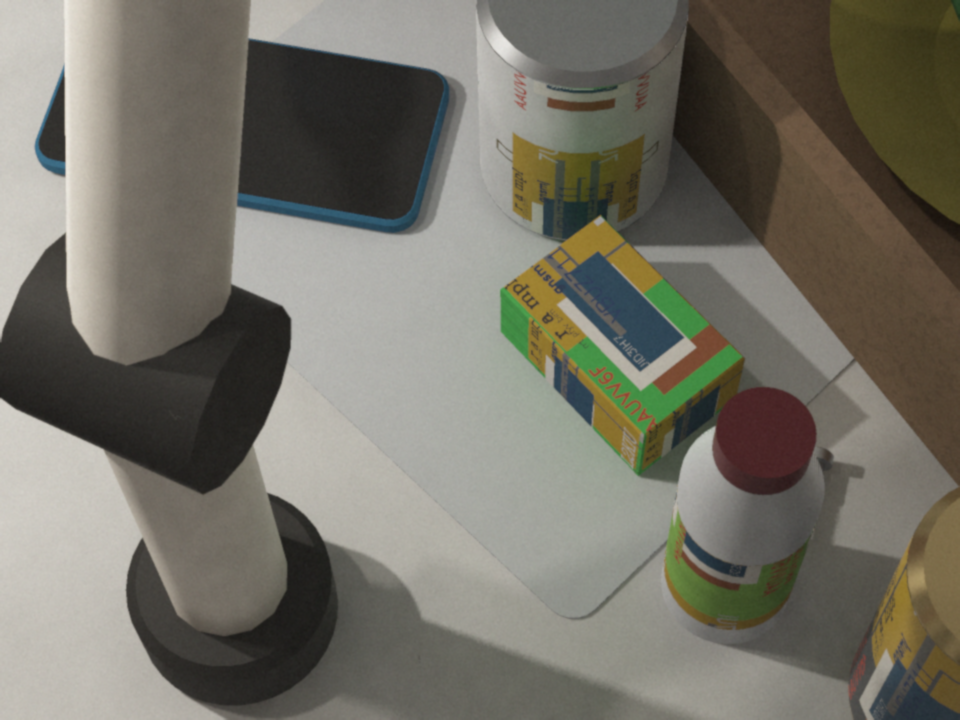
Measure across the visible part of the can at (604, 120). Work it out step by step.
Actual size ≈ 7.1 cm
Edge pixels: (479, 120), (673, 120)
Size in pixels = 673 − 479 = 194 px
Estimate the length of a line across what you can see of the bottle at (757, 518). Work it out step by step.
Actual size ≈ 4.4 cm
Edge pixels: (675, 497), (812, 532)
Size in pixels = √((812 − 675)² + (532 − 497)²) = 141 px
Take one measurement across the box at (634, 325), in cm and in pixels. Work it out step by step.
Actual size ≈ 5.7 cm
Edge pixels: (562, 395), (674, 288)
Size in pixels = √((674 − 562)² + (395 − 288)²) = 155 px
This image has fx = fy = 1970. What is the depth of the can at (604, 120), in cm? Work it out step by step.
Depth = focal length × actual size / size in pixels = 1970 × 7.1 / 194 = 72.1 cm
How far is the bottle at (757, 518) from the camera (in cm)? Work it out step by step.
Depth = focal length × actual size / size in pixels = 1970 × 4.4 / 141 = 61.5 cm
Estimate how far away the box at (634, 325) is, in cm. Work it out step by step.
Depth = focal length × actual size / size in pixels = 1970 × 5.7 / 155 = 72.4 cm
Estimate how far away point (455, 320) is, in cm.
74.9
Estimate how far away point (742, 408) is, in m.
0.590
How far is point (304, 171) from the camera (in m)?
0.770
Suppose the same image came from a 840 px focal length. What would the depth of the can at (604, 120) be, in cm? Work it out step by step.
Depth = focal length × actual size / size in pixels = 840 × 7.1 / 194 = 30.7 cm
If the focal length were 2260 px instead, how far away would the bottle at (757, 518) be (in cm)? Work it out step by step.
Depth = focal length × actual size / size in pixels = 2260 × 4.4 / 141 = 70.5 cm
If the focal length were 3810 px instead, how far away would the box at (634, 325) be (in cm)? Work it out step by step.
Depth = focal length × actual size / size in pixels = 3810 × 5.7 / 155 = 140.1 cm
